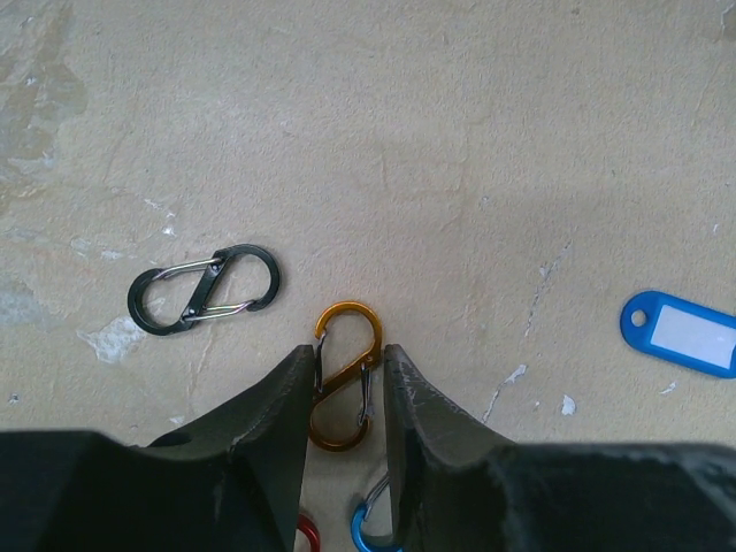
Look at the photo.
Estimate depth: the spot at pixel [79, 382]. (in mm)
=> 151 millimetres
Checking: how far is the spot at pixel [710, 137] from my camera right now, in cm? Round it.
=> 16 centimetres
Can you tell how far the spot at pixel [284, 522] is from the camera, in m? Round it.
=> 0.09 metres
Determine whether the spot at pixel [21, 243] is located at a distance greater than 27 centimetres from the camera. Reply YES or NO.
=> NO
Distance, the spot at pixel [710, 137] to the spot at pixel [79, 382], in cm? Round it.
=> 23 centimetres
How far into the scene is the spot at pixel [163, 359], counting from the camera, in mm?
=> 151 millimetres
